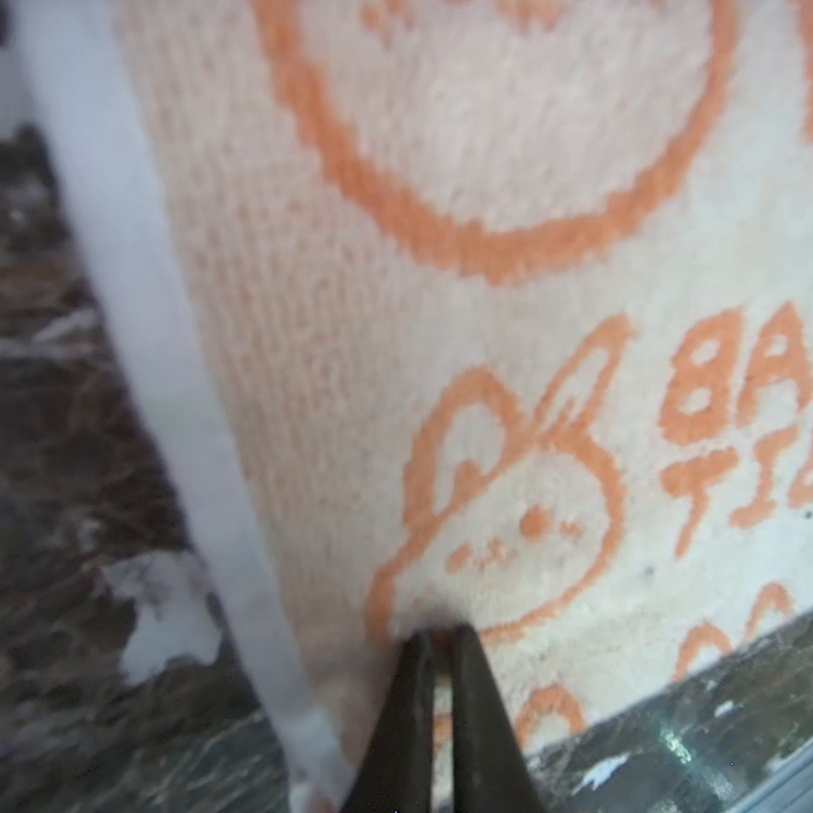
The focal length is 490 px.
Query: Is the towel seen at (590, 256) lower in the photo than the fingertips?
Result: no
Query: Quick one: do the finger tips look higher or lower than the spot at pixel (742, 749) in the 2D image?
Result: higher
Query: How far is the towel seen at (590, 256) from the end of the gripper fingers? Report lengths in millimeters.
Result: ~75 mm
